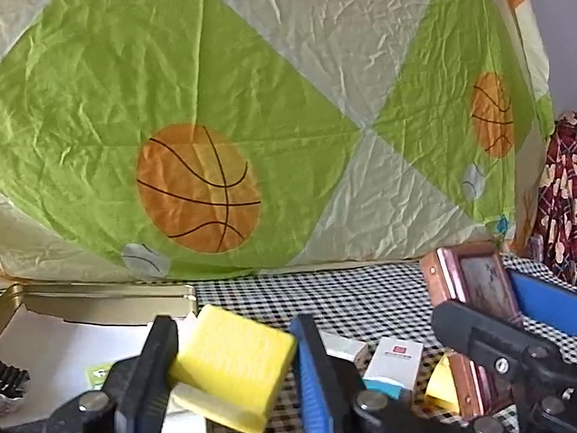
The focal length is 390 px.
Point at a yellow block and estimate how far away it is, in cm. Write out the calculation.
Position in the image: (235, 363)
Edge pixels: (179, 348), (279, 389)
Apparent size = √((279 − 179)² + (389 − 348)²) = 108 px
Physical size ≈ 2.8 cm
Distance from the camera = focal length × physical size / apparent size = 390 × 2.8 / 108 = 10.1 cm
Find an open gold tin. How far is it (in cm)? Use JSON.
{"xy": [89, 295], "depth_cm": 37.8}
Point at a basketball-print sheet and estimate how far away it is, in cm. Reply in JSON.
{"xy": [180, 76], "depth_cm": 43.6}
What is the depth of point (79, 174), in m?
0.428
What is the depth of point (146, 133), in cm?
44.0
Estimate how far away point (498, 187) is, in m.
0.611
